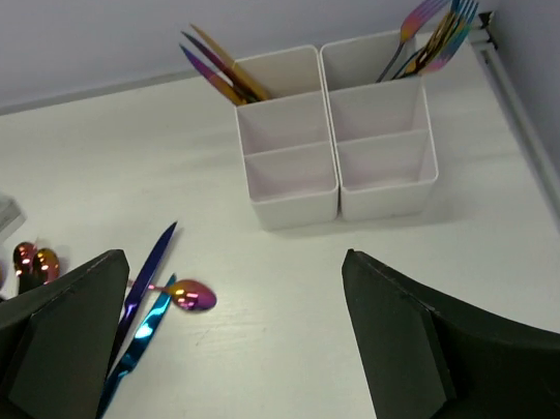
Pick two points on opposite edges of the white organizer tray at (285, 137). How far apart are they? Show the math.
True size ≈ 19.2 cm
Edges: (271, 54), (300, 225)
Size in pixels = √((300 − 271)² + (225 − 54)²) = 173 px
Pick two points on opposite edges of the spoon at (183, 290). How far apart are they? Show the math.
True size ≈ 3.2 cm
Edges: (183, 279), (183, 308)
Size in pixels = 308 − 279 = 29 px
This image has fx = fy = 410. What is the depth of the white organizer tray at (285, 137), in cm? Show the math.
Distance from the camera = focal length × true size / size in pixels = 410 × 19.2 / 173 = 45.5 cm
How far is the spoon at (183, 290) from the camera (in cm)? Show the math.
Distance from the camera = focal length × true size / size in pixels = 410 × 3.2 / 29 = 45.2 cm
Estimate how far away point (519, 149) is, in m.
0.47
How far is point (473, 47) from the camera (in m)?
0.57
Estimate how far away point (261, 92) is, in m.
0.46
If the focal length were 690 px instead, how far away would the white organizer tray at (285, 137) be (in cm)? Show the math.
Distance from the camera = focal length × true size / size in pixels = 690 × 19.2 / 173 = 76.6 cm
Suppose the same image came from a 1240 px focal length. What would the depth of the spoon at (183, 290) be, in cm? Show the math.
Distance from the camera = focal length × true size / size in pixels = 1240 × 3.2 / 29 = 136.8 cm
